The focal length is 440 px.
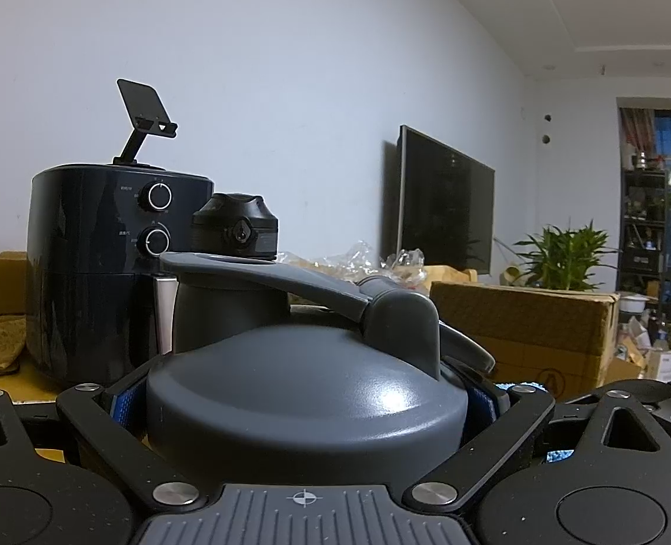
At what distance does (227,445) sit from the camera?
0.272 ft

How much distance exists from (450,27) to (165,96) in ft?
5.43

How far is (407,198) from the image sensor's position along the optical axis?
1.61m

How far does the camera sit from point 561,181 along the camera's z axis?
2.87 metres

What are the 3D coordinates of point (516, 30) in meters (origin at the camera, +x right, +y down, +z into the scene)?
(1.144, -1.479, 2.248)

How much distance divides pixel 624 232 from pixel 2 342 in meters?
3.46

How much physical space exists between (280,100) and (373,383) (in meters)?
1.26

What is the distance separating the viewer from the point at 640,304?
82.66 inches

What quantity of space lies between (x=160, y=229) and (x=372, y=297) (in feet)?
1.53

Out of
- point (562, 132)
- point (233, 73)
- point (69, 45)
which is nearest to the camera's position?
point (69, 45)

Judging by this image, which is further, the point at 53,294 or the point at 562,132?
the point at 562,132

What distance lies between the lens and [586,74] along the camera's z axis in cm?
265.5

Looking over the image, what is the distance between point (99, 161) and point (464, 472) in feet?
3.23

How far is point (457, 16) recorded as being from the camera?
2015mm

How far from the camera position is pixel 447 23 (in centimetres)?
194.0

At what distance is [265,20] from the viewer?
1134 millimetres

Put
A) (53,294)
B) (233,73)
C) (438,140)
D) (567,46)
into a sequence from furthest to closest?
(567,46), (438,140), (233,73), (53,294)

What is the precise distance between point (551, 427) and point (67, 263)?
1.717ft

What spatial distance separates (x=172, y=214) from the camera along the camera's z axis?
53.0 centimetres

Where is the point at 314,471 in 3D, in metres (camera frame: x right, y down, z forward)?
(-0.004, 0.039, 0.081)

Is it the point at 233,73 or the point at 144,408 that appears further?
the point at 233,73

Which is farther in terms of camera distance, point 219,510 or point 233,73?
point 233,73

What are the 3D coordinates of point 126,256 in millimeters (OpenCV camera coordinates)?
(-250, -18, 484)
